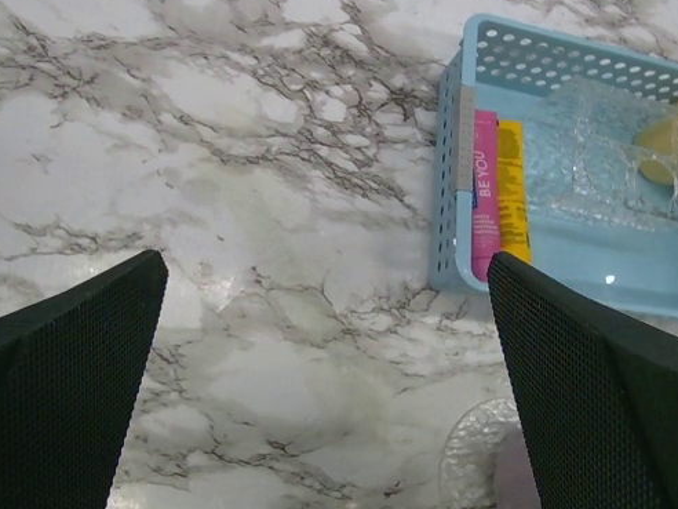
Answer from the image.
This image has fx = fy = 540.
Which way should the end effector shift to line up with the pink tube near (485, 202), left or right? right
